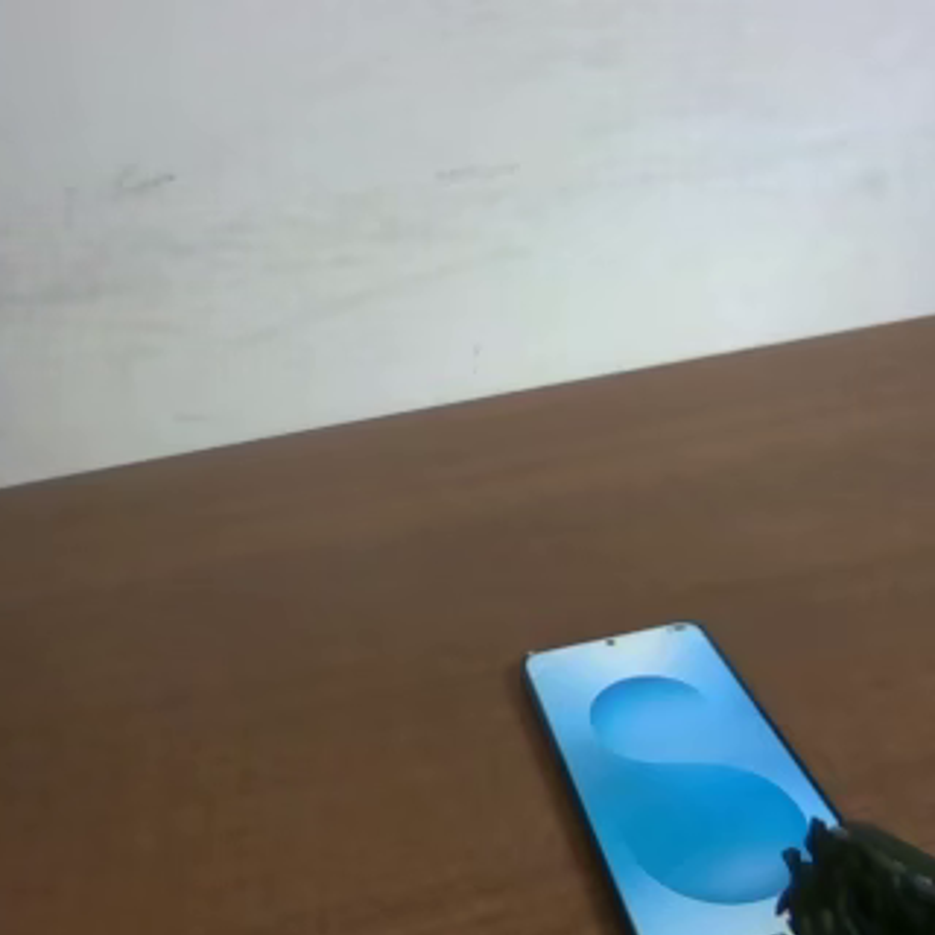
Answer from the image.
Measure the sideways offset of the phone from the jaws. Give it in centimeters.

right: 10.4 cm

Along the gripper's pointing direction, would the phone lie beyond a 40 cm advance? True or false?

false

